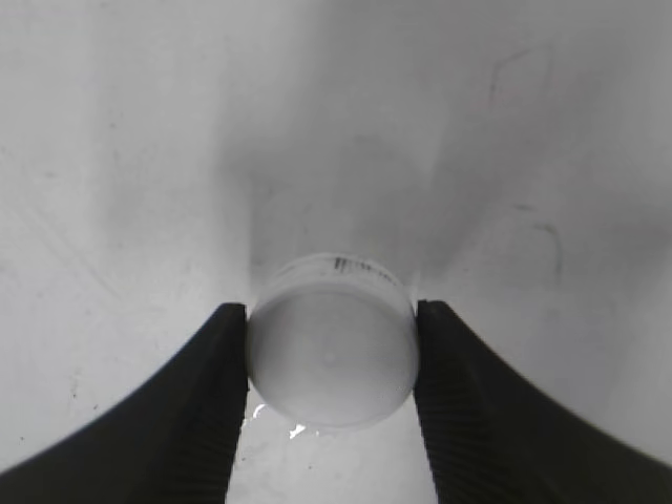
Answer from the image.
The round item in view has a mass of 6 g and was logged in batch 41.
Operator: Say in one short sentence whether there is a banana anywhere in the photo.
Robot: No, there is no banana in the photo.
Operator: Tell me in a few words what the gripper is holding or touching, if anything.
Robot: a round white cap-like object
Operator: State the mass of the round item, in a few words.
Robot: 6 g
Operator: How far away from the viewer does the surface at <12, 147> sit?
Robot: It's 13.0 centimeters away.
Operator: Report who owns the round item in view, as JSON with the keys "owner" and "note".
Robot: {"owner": null, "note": "The photo can't show who owns it."}
Operator: the surface at <38, 32> further than 20 centimeters from cam
Robot: no
Operator: Is the cap at <331, 358> more in the foreground than the surface at <51, 239>?
Robot: yes
